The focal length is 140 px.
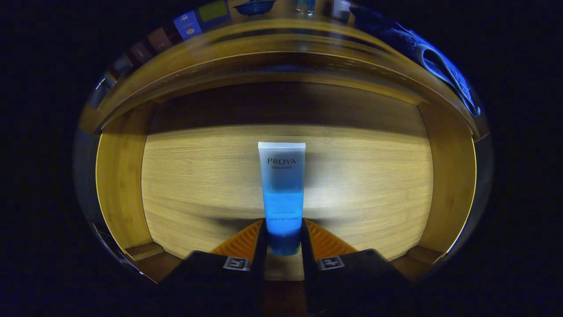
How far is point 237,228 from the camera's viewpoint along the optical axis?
146 mm

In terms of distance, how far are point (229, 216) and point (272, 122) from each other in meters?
0.129

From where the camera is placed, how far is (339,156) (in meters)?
0.145

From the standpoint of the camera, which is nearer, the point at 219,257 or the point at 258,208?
the point at 219,257

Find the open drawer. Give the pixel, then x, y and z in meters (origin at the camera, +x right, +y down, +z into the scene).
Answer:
(360, 189), at (0.086, 0.033, 0.145)

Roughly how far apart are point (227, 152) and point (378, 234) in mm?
229

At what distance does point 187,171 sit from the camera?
0.483ft

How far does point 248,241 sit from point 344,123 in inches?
6.38

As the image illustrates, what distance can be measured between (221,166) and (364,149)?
16.1cm

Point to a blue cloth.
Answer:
(422, 53)

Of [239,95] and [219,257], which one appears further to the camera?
[239,95]

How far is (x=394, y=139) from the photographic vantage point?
143 millimetres

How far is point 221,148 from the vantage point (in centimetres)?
14.7

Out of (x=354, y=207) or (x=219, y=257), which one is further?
(x=354, y=207)

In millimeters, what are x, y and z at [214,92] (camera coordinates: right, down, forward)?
(-89, -105, 146)

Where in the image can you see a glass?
[305, 6]

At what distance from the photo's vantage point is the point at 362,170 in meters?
0.145

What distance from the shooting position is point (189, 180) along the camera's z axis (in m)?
0.147

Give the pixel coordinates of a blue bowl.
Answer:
(255, 6)

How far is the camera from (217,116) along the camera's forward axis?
14.7 centimetres

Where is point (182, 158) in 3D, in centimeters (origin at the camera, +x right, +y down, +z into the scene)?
(-12.8, -0.8, 14.8)
